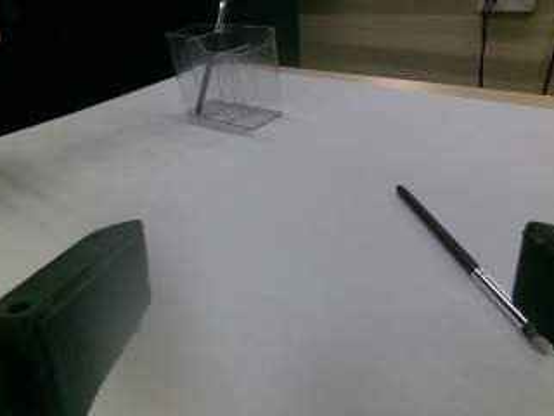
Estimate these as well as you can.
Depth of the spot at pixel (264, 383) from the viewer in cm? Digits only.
18.0
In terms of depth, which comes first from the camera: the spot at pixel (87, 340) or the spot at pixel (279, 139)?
spot at pixel (87, 340)
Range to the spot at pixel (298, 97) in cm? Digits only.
51.0
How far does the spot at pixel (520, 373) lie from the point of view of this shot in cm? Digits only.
16.4
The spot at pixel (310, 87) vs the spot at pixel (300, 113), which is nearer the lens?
spot at pixel (300, 113)
